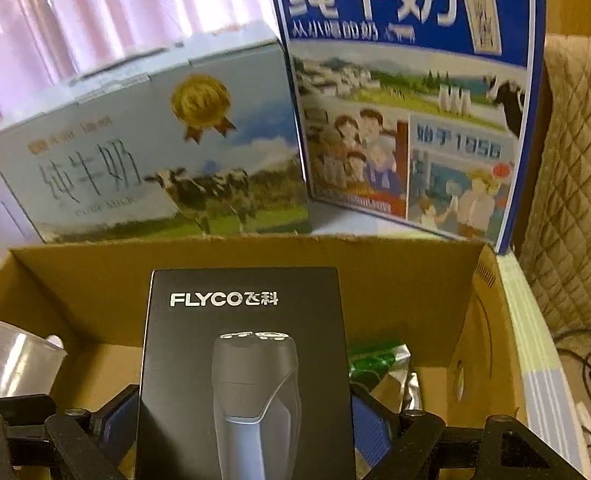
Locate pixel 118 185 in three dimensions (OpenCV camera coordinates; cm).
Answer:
(-15.6, -5.3, 33.5)

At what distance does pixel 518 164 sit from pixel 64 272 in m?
0.369

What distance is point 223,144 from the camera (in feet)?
1.084

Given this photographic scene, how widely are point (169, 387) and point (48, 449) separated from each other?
51 millimetres

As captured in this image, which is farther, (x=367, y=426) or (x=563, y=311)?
(x=563, y=311)

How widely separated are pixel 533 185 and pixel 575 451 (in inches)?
11.85

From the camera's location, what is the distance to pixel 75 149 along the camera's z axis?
0.303 metres

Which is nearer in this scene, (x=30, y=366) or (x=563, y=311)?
(x=30, y=366)

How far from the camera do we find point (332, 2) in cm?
29.0

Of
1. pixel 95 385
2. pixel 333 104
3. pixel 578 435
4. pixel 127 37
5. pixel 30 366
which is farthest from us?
pixel 127 37

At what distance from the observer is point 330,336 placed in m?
0.134

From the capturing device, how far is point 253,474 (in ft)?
0.339

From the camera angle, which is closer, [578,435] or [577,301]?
[578,435]

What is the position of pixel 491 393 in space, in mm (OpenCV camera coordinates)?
(91, 65, 157)

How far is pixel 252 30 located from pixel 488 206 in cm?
25.7

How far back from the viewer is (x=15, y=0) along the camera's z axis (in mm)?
897

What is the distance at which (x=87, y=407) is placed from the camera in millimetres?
286

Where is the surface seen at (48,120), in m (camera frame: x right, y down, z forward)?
(-0.200, -0.107, 0.280)

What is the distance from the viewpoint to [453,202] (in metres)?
0.357

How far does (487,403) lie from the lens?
0.161 metres

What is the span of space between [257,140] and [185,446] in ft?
0.885

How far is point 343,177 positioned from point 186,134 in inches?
6.57

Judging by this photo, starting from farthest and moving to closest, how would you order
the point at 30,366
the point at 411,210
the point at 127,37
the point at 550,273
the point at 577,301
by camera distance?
the point at 127,37 → the point at 577,301 → the point at 550,273 → the point at 411,210 → the point at 30,366
